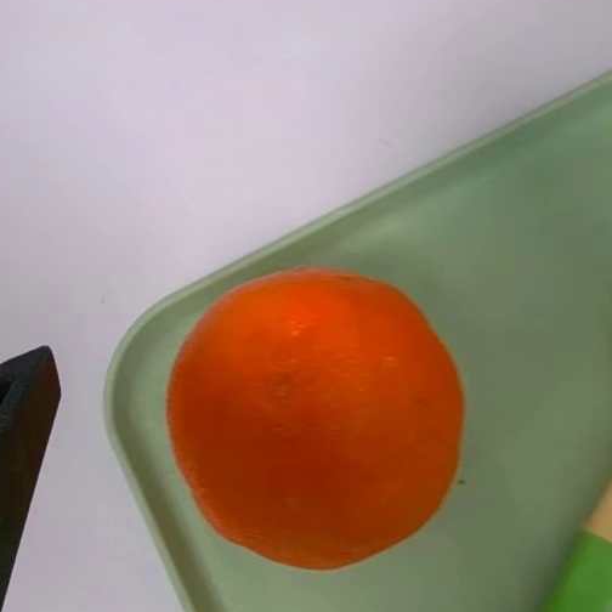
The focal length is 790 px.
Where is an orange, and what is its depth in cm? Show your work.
Position in the image: (316, 402)
Edge pixels: (249, 282), (383, 549)
Size in pixels = √((383 − 249)² + (549 − 282)²) = 299 px
Actual size ≈ 6.8 cm
Distance from the camera = focal length × actual size ÷ size in pixels = 790 × 6.8 ÷ 299 = 18.0 cm
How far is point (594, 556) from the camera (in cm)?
20.9
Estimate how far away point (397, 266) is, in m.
0.247
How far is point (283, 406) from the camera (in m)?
0.166
